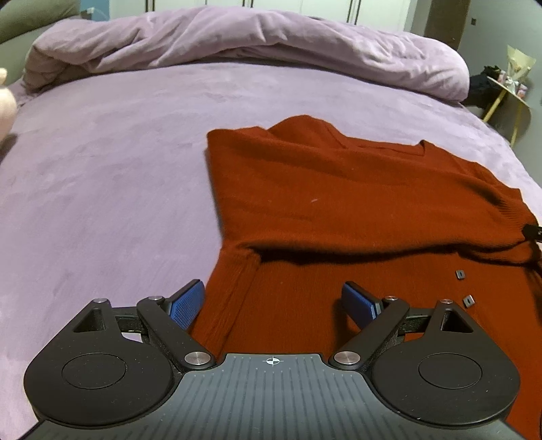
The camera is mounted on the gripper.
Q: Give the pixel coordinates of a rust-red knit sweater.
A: (356, 203)
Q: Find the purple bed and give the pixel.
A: (101, 169)
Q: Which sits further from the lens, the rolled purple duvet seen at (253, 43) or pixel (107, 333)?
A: rolled purple duvet seen at (253, 43)
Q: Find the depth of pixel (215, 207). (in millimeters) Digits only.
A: 224
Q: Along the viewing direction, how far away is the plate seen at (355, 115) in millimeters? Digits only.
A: Can't see any plate.
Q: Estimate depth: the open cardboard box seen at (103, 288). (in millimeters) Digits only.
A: Not in view.
